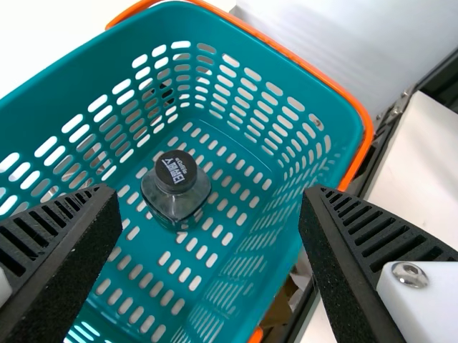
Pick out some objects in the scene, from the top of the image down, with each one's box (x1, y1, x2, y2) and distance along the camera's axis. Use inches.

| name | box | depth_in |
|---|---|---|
| teal plastic basket | [0, 1, 365, 343] | 16.3 |
| clear bottle | [140, 150, 211, 232] | 10.1 |

